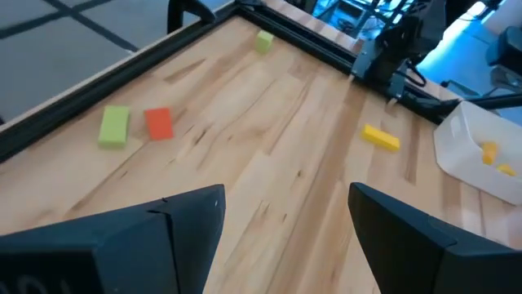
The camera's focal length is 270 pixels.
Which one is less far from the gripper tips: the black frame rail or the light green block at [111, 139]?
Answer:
The light green block.
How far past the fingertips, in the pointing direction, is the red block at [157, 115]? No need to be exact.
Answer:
About 0.28 m.
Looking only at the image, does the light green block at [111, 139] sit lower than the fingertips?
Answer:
No.
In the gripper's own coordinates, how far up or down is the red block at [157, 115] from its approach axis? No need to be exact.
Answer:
Down: 0.03 m.
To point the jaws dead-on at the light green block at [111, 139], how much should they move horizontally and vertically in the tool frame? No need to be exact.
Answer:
Left: 0.20 m and down: 0.05 m.
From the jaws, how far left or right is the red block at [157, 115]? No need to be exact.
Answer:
Left: 0.16 m.
